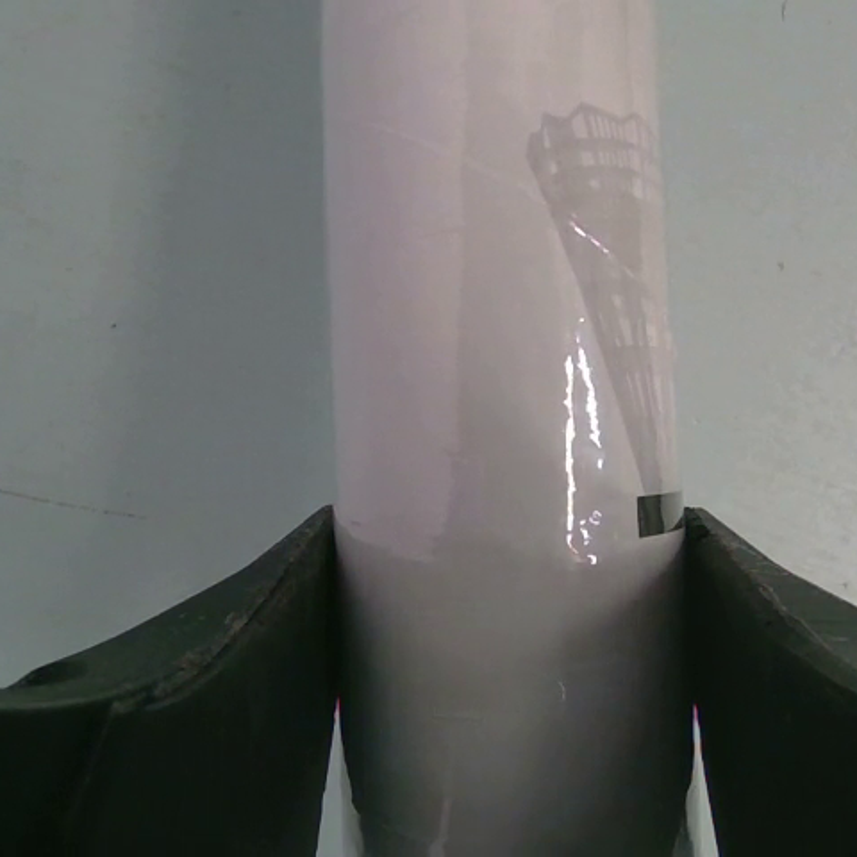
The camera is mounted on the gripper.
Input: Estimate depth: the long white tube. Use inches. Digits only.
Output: 4.2
